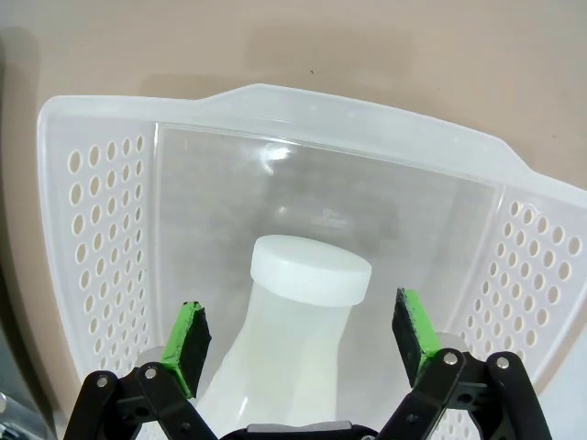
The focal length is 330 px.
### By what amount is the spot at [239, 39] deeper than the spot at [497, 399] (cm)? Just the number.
6.3

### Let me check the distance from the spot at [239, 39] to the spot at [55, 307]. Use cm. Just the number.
22.1

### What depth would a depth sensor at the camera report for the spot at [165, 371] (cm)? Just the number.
9.3

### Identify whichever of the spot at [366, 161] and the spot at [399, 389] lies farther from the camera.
spot at [399, 389]

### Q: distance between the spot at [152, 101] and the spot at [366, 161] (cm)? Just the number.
10.9

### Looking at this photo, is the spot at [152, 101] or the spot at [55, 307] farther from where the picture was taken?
spot at [55, 307]

